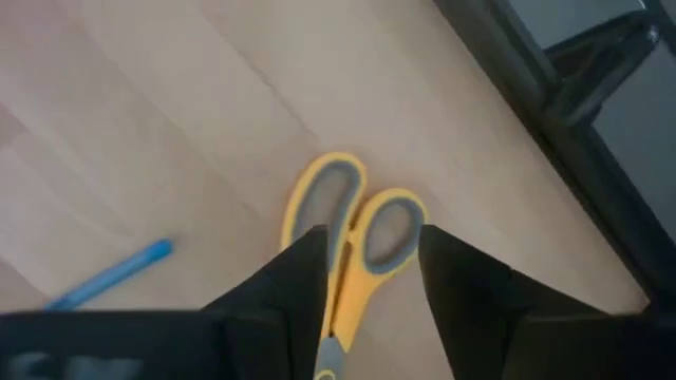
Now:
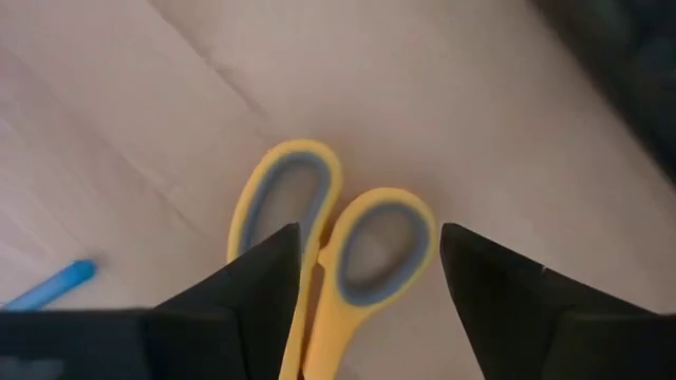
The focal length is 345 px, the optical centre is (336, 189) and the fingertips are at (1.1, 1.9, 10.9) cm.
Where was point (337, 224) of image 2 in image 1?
[361, 214]
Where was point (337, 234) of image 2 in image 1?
[362, 221]
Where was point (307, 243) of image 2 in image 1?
[341, 228]
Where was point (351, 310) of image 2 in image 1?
[369, 278]
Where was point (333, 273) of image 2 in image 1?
[358, 250]
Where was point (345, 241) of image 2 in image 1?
[367, 227]
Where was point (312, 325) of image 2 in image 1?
[341, 290]
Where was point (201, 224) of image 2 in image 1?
[261, 212]
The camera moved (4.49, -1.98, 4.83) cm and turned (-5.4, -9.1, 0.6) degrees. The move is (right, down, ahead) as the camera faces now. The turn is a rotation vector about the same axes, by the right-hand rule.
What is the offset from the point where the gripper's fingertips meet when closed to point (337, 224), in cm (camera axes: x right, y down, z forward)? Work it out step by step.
In image 1: (361, 214)
Lens distortion: small
Corrected for the turn = (361, 214) rotated by (5.4, 9.1, -0.6) degrees = (417, 181)
Shift in x = 417 - 337 = 80 px
Pixels from centre = 417 - 336 = 81 px
Depth = (focal length · move right - pixels from centre · move ahead) / shift = (345 · 4.49 - 81 · 4.83) / 80 = (1549.05 - 391.23) / 80 = 1157.82 / 80 = 14.5 cm
Right of the camera = (x - centre x) · depth / focal length = (337 - 336) · 14.5 / 345 = 0.0 cm
Down from the camera = (y - centre y) · depth / focal length = (224 - 189) · 14.5 / 345 = 1.5 cm
Offset = (right, down, depth) - fingertips = (0.0, 1.5, 14.5) - (1.1, 1.9, 10.9) = (-1.1, -0.4, 3.6) cm
Would closing now pinch that exact spot? no
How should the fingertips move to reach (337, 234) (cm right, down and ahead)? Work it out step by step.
In image 1: (362, 221)
Lens distortion: small
Corrected for the turn = (362, 221) rotated by (5.4, 9.1, -0.6) degrees = (418, 188)
Shift in x = 418 - 337 = 81 px
Pixels from centre = 418 - 336 = 82 px
Depth = (focal length · move right - pixels from centre · move ahead) / shift = (345 · 4.49 - 82 · 4.83) / 81 = (1549.05 - 396.06) / 81 = 1152.99 / 81 = 14.2 cm
Right of the camera = (x - centre x) · depth / focal length = (337 - 336) · 14.2 / 345 = 0.0 cm
Down from the camera = (y - centre y) · depth / focal length = (234 - 189) · 14.2 / 345 = 1.9 cm
Offset = (right, down, depth) - fingertips = (0.0, 1.9, 14.2) - (1.1, 1.9, 10.9) = (-1.1, 0.0, 3.3) cm
Would closing now pinch that exact spot? no
